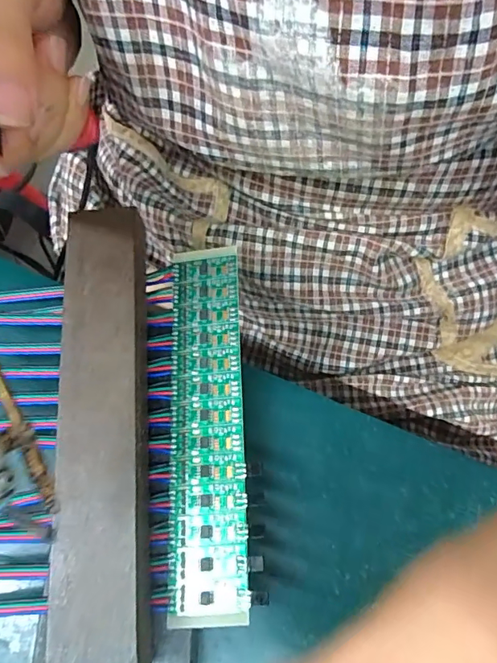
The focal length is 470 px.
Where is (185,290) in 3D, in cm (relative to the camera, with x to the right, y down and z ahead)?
(-3.0, -2.0, 23.2)

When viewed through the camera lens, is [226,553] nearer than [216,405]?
Yes

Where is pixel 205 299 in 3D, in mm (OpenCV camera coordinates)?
(-20, -15, 228)

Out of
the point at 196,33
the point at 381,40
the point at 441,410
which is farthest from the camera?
the point at 441,410

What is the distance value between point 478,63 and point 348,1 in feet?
0.156

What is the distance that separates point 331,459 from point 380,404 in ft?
0.316

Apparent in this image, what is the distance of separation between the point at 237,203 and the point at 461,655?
261mm

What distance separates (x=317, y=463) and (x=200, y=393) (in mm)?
64

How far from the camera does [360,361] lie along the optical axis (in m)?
0.305

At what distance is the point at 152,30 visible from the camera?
0.195 m

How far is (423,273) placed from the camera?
0.279 meters

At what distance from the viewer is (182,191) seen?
0.987 feet

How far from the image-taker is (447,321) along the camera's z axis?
0.909ft

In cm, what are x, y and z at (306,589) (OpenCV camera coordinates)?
(2.6, 11.2, 19.7)

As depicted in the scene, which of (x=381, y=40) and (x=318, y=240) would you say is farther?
(x=318, y=240)

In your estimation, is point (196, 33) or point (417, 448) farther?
point (417, 448)

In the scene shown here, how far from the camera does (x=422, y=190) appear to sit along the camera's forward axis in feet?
0.806

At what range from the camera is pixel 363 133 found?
0.604 ft

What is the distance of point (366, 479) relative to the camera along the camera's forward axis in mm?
211

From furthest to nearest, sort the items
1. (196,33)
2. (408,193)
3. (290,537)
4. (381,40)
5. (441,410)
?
1. (441,410)
2. (408,193)
3. (290,537)
4. (196,33)
5. (381,40)

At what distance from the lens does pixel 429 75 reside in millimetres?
158

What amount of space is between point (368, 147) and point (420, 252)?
3.45 inches

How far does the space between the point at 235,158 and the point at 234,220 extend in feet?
0.250
